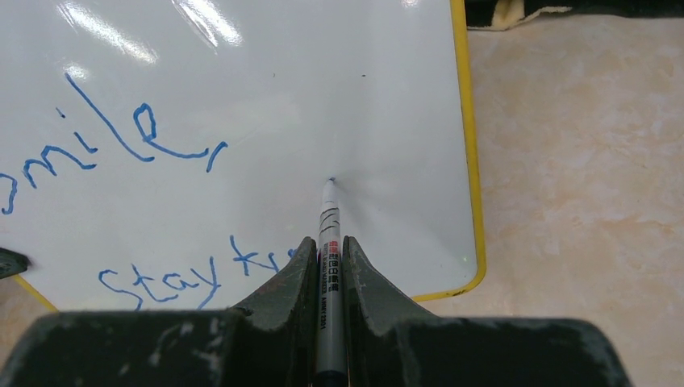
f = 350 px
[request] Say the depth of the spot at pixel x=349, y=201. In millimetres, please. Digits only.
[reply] 223
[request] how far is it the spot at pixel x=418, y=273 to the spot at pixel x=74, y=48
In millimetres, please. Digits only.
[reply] 246
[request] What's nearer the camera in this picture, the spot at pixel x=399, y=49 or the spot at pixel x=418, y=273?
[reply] spot at pixel x=399, y=49
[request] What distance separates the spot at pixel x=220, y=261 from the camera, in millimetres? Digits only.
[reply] 255
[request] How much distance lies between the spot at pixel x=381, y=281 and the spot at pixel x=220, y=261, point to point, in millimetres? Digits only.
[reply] 191
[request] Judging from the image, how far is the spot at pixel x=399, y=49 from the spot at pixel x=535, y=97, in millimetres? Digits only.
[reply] 223
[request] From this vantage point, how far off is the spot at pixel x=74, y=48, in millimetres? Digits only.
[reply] 170
